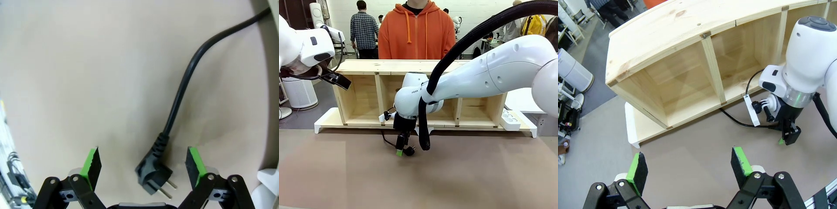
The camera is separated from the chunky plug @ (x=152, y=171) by 16 cm.
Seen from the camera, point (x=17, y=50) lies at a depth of 18 cm.
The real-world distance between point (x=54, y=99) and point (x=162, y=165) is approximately 16 cm.
